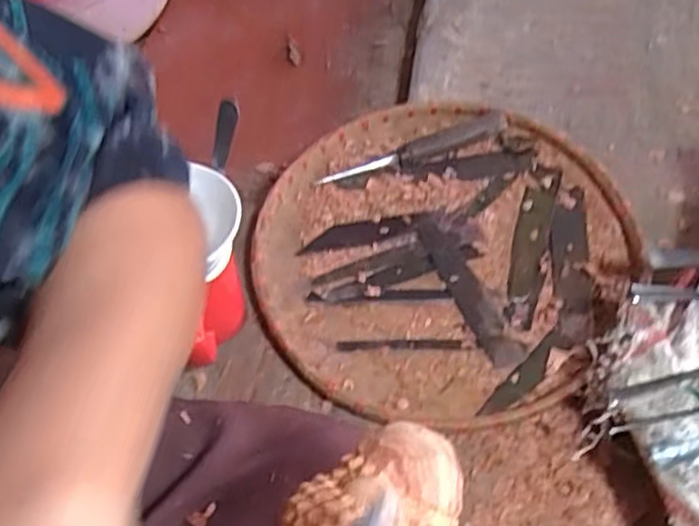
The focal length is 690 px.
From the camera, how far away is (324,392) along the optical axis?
1.591 feet

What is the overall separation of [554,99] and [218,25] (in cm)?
45.4

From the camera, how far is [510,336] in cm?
51.0

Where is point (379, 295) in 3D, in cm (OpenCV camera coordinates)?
(2.4, 2.6, 53.9)

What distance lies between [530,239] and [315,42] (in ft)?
1.290

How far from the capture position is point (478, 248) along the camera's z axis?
560 millimetres

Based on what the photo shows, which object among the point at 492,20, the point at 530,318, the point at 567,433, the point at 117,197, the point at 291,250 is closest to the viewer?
the point at 117,197

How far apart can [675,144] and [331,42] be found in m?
0.401

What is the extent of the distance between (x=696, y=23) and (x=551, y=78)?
170 millimetres

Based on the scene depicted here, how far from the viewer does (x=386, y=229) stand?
0.575 meters

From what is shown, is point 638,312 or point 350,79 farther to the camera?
point 350,79

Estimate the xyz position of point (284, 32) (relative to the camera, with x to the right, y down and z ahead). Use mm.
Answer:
(-79, -278, 836)

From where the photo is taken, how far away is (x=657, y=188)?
59.5cm

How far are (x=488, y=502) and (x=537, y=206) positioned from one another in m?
0.252

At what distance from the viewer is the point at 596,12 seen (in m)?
0.740

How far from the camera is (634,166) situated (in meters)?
0.608

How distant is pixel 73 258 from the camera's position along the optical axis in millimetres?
246

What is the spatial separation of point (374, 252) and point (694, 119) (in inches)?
12.81

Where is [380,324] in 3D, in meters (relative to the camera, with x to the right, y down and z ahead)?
(0.024, 0.046, 0.526)

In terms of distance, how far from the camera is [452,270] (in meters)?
0.547

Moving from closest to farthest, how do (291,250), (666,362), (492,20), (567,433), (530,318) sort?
(666,362), (567,433), (530,318), (291,250), (492,20)

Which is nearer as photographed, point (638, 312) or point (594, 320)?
point (638, 312)

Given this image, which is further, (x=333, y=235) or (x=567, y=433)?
(x=333, y=235)
